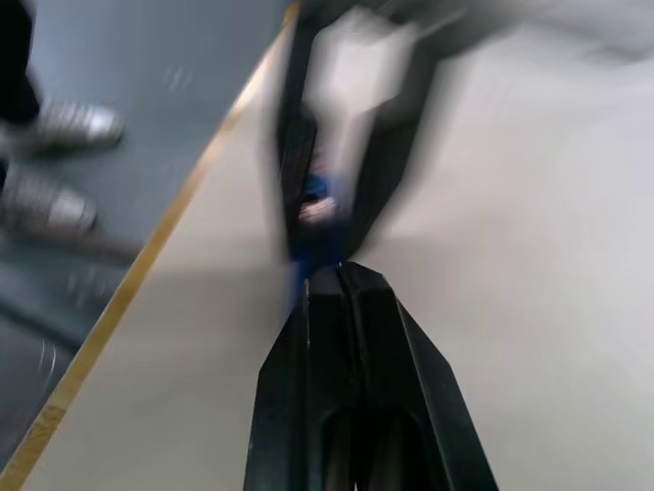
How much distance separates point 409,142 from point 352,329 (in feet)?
0.184

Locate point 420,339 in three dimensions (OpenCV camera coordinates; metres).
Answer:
(0.017, 0.016, 0.068)

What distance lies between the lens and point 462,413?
0.060m

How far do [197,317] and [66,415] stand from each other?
0.137 feet

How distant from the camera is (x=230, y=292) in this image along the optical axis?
0.129m

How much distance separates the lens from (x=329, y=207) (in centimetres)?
12.5

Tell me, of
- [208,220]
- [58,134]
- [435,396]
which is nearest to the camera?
[435,396]

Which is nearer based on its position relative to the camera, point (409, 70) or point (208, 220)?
point (409, 70)

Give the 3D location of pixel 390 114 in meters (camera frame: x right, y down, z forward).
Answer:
(0.018, -0.032, 0.102)

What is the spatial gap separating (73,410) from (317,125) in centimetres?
10.1

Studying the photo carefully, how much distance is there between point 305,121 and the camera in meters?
0.104

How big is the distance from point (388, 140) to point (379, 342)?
5.8cm

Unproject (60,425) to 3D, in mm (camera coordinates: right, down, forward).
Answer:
(-68, 48, 106)

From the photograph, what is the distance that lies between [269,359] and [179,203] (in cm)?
9.3

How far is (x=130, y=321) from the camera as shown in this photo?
0.122m

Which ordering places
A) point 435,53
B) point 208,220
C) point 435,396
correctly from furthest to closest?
point 208,220 → point 435,53 → point 435,396

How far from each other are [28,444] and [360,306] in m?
0.092

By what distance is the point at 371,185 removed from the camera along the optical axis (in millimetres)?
111

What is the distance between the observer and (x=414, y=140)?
0.336 feet

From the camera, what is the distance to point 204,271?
0.132m

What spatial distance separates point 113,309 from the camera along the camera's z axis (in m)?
0.120

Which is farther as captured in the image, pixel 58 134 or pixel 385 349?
pixel 58 134

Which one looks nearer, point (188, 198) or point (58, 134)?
point (188, 198)
